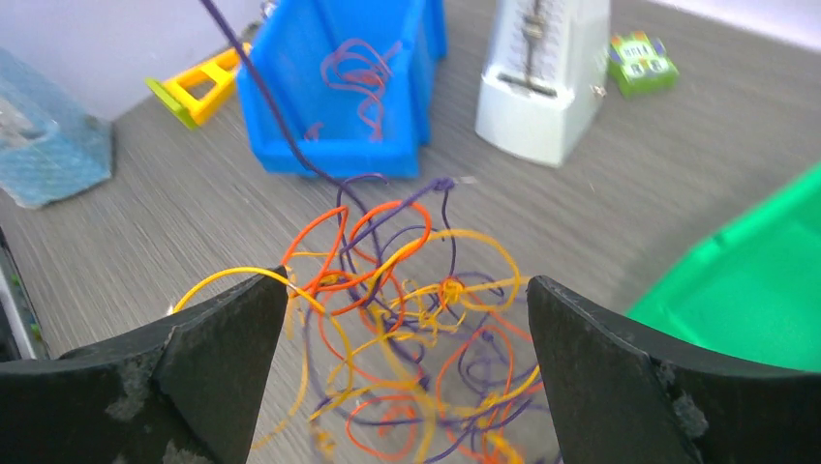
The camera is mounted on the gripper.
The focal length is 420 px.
Q: In this picture, the blue bin near [309, 26] is left of the gripper or right? Tell me briefly.
A: Hmm, left.
Q: Would the blue bin near [309, 26] remain out ahead of the end effector after it moves 60 cm forward? True or false?
A: False
